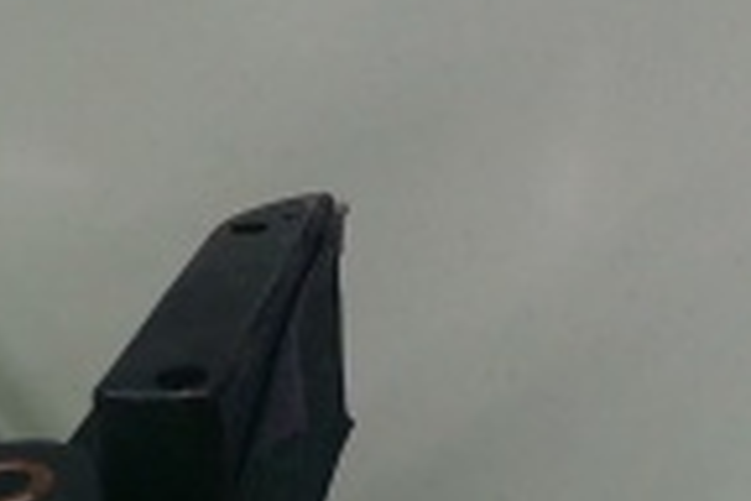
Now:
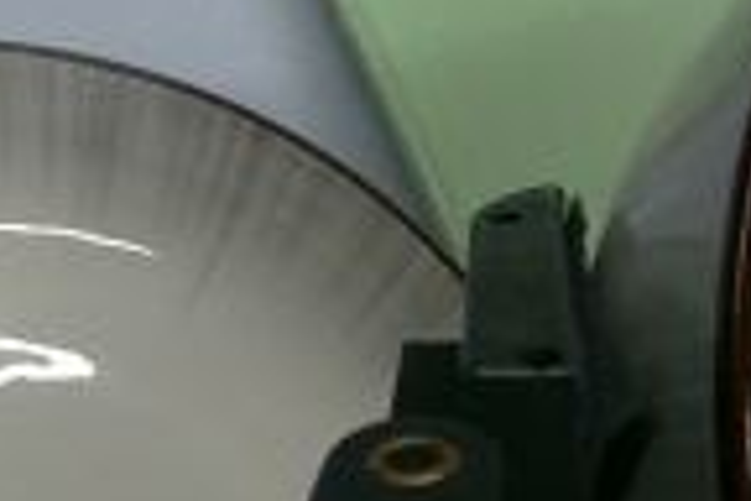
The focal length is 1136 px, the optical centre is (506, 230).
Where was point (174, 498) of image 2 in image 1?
out of view
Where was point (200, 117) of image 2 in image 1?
out of view
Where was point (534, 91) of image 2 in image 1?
out of view
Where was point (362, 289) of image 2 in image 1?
out of view
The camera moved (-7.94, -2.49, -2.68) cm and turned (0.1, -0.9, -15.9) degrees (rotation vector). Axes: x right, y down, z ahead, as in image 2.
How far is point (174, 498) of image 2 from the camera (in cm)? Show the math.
In image 1: out of view, so can't triangulate
Depth ≈ 17.2 cm
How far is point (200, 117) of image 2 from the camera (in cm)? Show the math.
In image 1: out of view, so can't triangulate
Depth ≈ 16.9 cm
